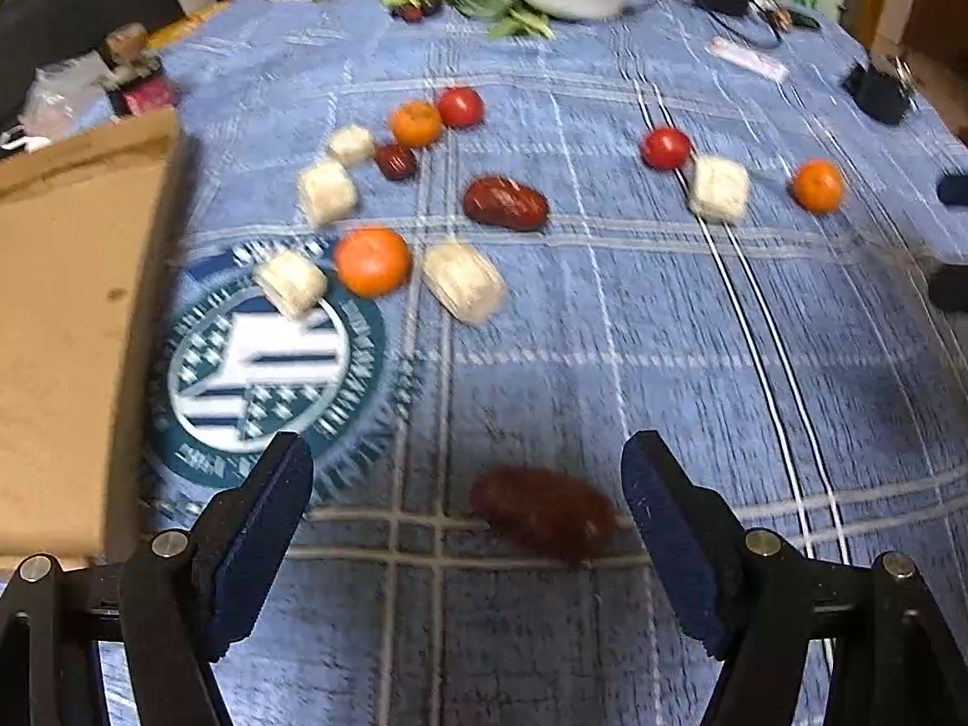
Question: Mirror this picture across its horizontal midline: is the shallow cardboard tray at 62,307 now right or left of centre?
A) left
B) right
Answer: A

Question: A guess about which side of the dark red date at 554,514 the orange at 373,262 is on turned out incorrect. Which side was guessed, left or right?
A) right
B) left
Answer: A

